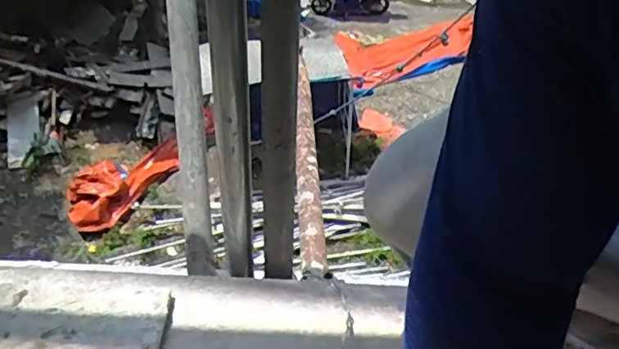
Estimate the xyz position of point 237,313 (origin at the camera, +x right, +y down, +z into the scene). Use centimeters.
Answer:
(-10.6, 20.6, 84.4)

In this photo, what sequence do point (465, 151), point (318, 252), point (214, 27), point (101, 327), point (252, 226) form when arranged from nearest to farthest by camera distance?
point (465, 151), point (214, 27), point (101, 327), point (252, 226), point (318, 252)

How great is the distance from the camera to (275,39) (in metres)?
0.67

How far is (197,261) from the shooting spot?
981mm

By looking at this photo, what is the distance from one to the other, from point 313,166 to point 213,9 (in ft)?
2.09

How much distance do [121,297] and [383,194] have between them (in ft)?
1.55

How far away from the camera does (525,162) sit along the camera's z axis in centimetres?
31.2

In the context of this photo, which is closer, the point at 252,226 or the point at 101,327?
the point at 101,327

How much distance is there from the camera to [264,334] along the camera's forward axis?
82.3 cm

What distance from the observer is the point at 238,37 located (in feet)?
2.32

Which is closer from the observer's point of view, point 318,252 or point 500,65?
point 500,65

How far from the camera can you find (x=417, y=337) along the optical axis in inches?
15.61

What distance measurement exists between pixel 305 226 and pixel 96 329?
1.397ft

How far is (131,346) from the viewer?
2.520ft

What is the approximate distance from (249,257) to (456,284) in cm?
58.5

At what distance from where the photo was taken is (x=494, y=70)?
0.982 feet

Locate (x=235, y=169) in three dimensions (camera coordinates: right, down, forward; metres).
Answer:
(-0.105, -0.008, 0.808)

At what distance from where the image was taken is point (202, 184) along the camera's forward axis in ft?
3.18

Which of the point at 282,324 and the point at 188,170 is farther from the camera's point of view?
the point at 188,170

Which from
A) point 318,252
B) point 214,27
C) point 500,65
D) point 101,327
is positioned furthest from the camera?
point 318,252

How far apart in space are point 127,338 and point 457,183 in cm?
58.3

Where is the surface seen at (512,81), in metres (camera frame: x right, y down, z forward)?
(0.104, -0.048, 0.292)

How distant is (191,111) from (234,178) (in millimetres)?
187
